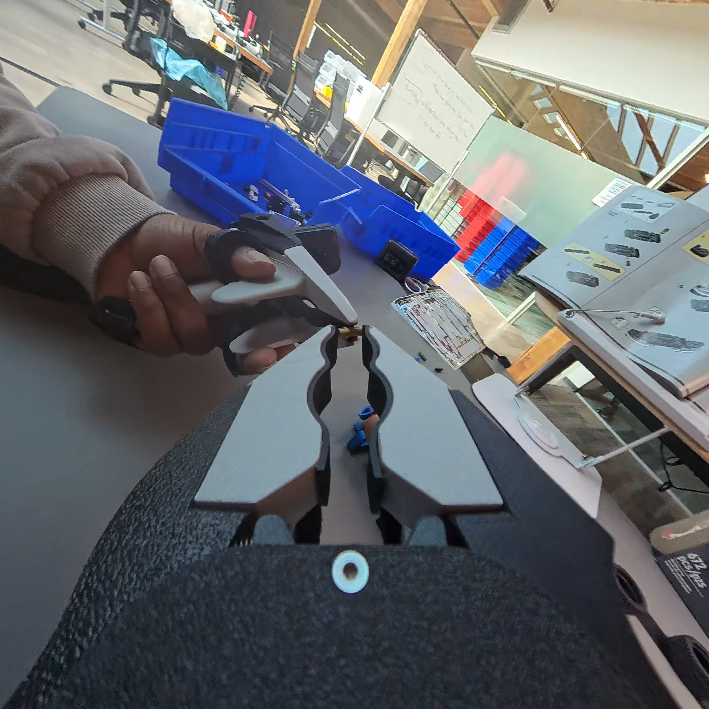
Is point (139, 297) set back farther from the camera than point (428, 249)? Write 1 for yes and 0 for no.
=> 0
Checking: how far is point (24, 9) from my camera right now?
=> 2484 mm.
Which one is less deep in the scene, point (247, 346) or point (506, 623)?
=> Point (506, 623) is nearer the lens.
